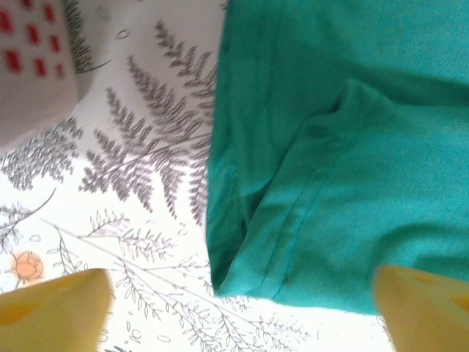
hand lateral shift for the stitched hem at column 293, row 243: Right 2.4 centimeters
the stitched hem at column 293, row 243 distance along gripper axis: 3.6 centimeters
